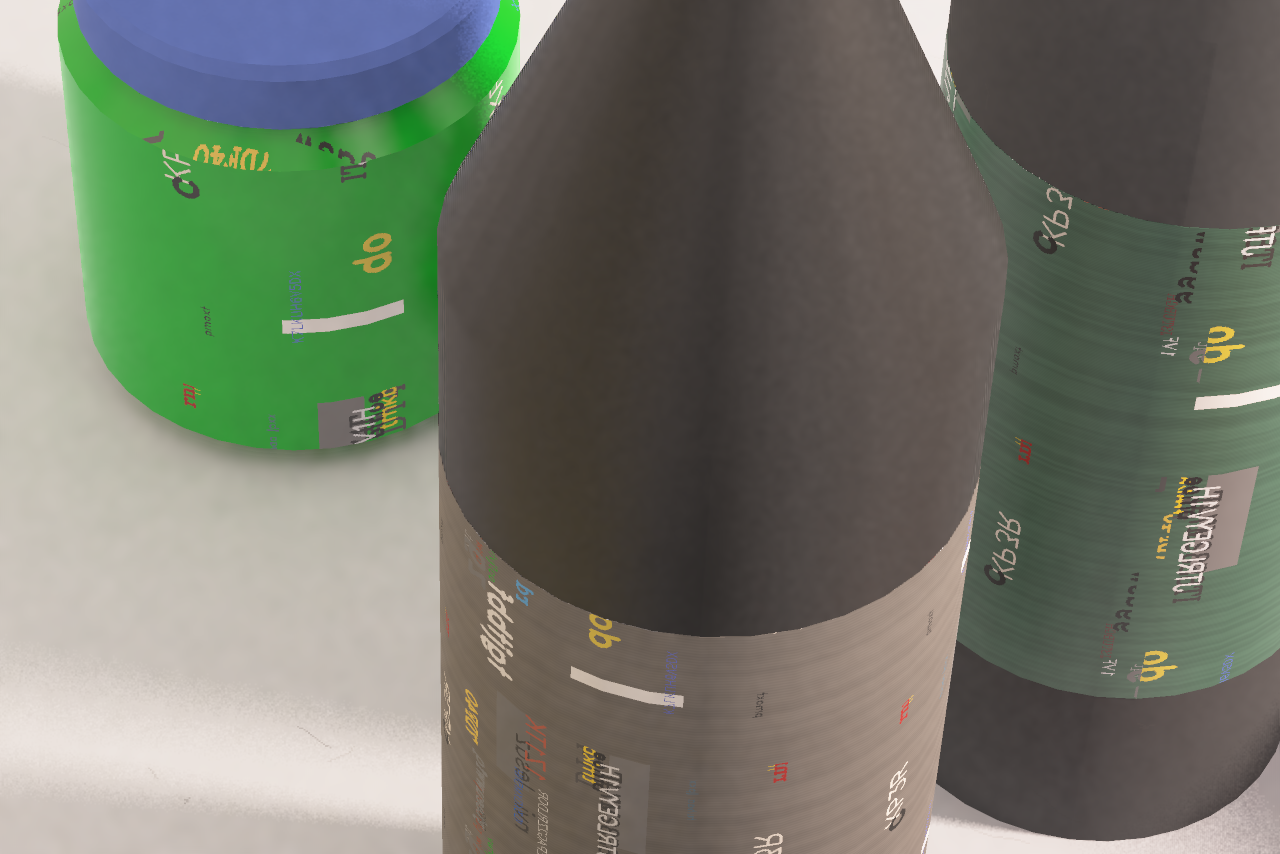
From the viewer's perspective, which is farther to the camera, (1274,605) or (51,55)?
(51,55)

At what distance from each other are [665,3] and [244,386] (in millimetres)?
267

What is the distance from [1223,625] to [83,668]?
0.677 ft

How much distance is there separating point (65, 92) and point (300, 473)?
0.086 m

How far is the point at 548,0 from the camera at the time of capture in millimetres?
829

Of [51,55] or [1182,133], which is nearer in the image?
[1182,133]

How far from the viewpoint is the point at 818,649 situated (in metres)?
0.520

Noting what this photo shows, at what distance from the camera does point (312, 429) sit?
0.726 metres

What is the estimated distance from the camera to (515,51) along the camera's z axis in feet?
2.303

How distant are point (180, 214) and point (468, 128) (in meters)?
0.054

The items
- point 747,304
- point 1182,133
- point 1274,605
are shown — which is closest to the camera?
point 747,304

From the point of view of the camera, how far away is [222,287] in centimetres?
70.0

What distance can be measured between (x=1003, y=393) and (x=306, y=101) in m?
0.139

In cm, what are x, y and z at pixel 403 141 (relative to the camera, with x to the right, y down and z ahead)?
(-4.2, -5.0, 68.1)

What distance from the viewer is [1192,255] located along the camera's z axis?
57.4 cm

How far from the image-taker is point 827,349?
48.4 cm

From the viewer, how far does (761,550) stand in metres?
0.501

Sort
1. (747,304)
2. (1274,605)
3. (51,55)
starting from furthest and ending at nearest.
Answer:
(51,55) → (1274,605) → (747,304)

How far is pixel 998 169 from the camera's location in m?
0.583

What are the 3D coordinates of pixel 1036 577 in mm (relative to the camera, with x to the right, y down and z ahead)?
(65, 25, 634)

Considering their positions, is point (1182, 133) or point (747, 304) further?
point (1182, 133)

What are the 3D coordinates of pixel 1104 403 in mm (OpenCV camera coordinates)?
(72, -4, 600)

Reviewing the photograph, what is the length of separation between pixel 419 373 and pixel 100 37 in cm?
9.2
